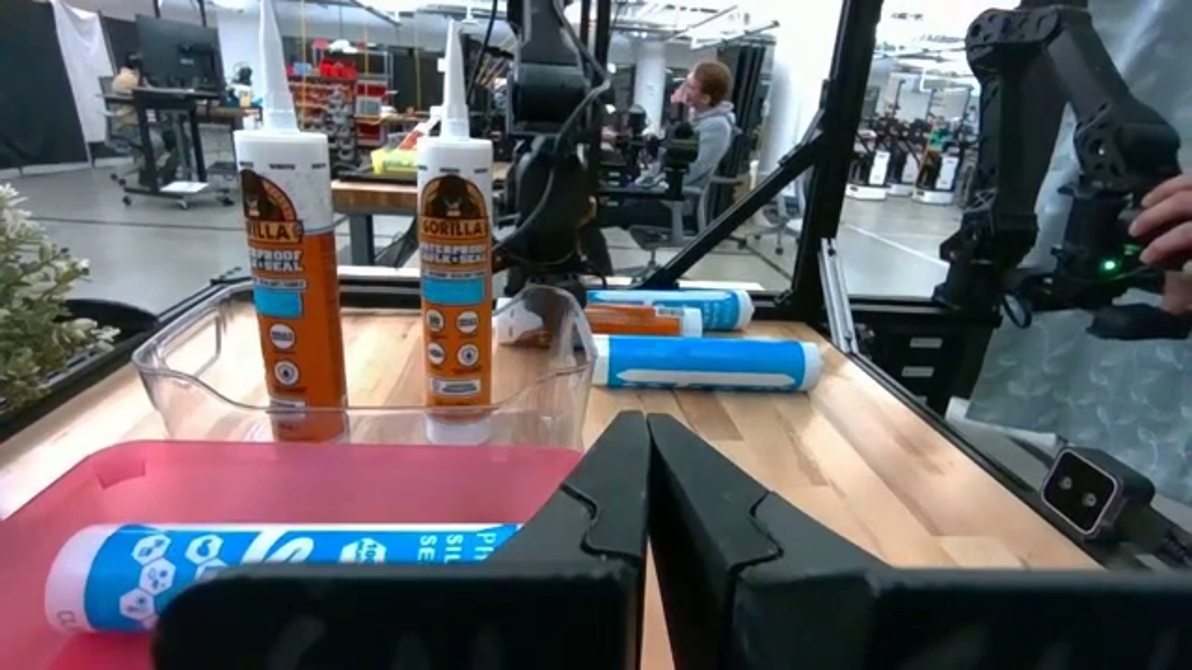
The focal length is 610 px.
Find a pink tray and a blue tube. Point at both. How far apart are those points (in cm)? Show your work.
Pink tray: pixel (146, 482), depth ≈ 32.0 cm
Blue tube: pixel (775, 365), depth ≈ 58.3 cm
Difference across the image ≈ 41.6 cm
Depth difference = 58.3 - 32.0 = 26.3 cm
Distance = √(difference across the image² + depth difference²) = √(41.6² + 26.3²) = 49.2 cm
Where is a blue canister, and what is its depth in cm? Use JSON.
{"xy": [125, 566], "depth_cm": 26.9}
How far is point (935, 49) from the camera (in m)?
4.448
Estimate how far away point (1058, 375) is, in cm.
253.7
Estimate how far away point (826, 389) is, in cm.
62.3
